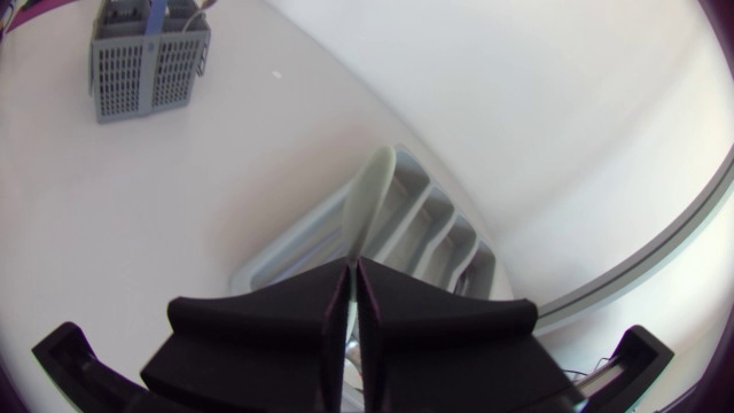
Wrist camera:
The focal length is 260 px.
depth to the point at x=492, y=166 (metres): 0.605
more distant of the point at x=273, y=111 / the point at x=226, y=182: point at x=273, y=111
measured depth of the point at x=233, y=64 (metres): 0.400
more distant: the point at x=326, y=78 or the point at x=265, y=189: point at x=326, y=78
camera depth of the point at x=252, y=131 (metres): 0.345
